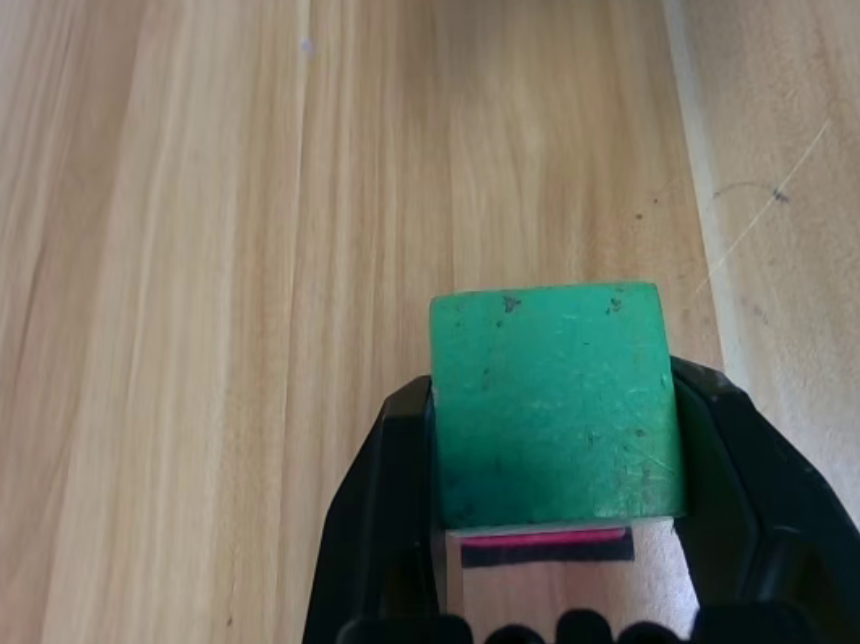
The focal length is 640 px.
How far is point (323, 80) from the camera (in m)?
0.249
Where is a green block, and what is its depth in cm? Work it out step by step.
Position in the image: (556, 406)
Opposite edges: (435, 414), (674, 398)
Apparent size = √((674 − 435)² + (414 − 398)²) = 240 px
True size ≈ 3.9 cm
Depth = focal length × true size / apparent size = 640 × 3.9 / 240 = 10.4 cm
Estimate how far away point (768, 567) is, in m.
0.077
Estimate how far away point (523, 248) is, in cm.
21.2
